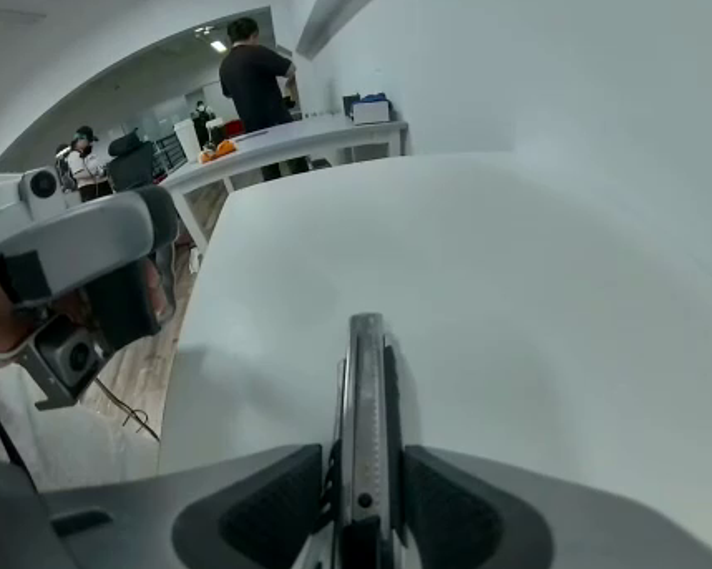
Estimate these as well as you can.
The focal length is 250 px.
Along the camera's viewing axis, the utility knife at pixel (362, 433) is 0.096 meters out.
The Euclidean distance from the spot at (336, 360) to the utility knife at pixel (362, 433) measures 0.054 meters.
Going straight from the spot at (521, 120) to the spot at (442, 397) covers 0.600 meters.
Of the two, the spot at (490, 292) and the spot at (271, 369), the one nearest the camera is the spot at (271, 369).
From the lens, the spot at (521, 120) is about 0.435 meters away.
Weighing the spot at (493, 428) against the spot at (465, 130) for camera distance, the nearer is the spot at (493, 428).
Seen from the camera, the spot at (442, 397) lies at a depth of 0.120 meters.
